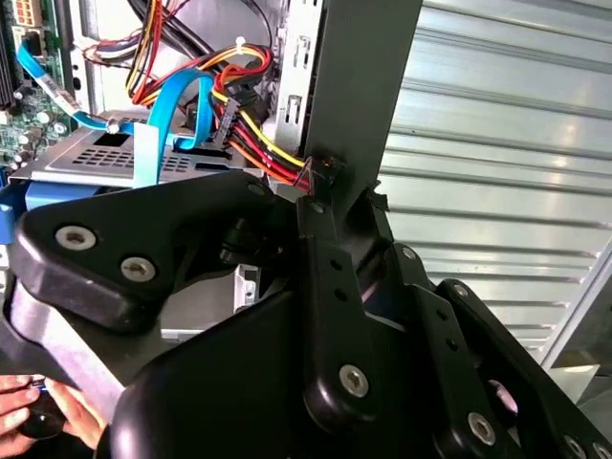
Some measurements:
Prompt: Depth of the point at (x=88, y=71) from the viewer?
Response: around 27.6 cm

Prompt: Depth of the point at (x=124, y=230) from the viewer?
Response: around 7.6 cm

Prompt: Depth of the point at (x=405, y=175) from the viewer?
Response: around 37.0 cm

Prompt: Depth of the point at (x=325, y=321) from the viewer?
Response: around 7.6 cm

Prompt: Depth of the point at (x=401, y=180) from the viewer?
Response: around 37.1 cm

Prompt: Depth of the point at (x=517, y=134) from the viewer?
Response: around 36.6 cm

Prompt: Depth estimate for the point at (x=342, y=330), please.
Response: around 7.6 cm

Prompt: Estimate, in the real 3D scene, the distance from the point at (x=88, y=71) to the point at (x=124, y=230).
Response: around 26.1 cm

